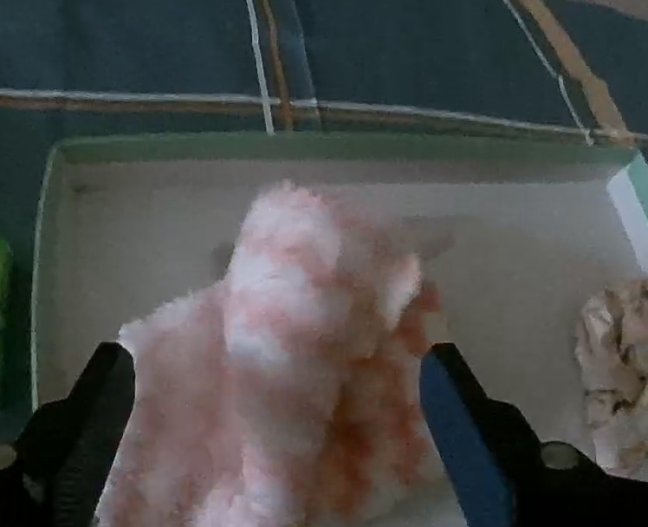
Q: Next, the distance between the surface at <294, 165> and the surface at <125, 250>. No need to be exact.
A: around 0.07 meters
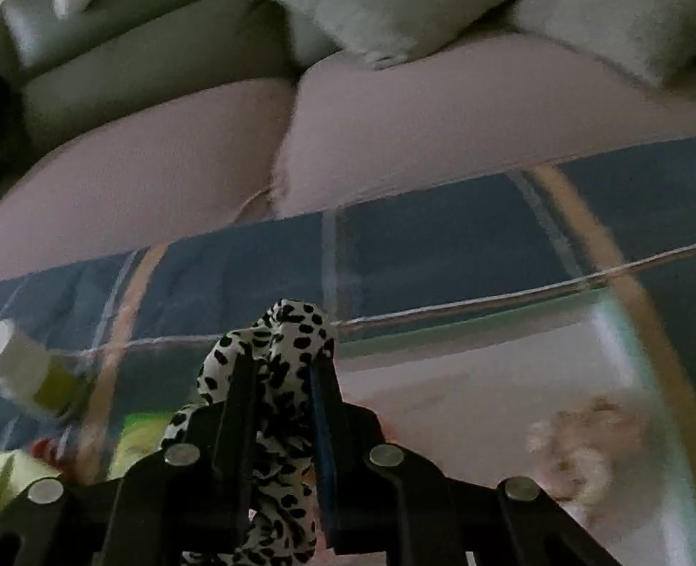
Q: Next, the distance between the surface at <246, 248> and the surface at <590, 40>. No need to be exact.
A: around 0.56 meters
